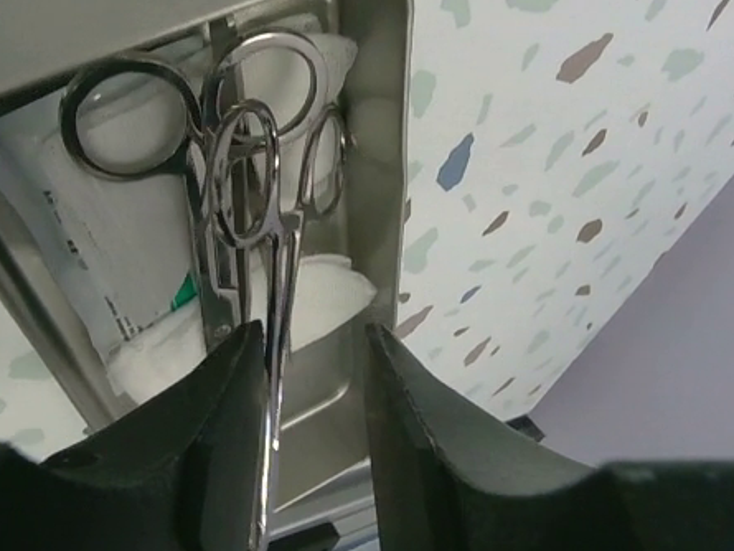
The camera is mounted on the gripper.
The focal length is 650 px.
Guess how far the small shiny rectangular metal tray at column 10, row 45 is from the lens. Answer in meters. Tell me briefly. 0.095 m from the camera.
Work out how far left or right the small shiny rectangular metal tray is from the claw. Answer in meters. Tell me briefly. Estimate: 0.044 m left.
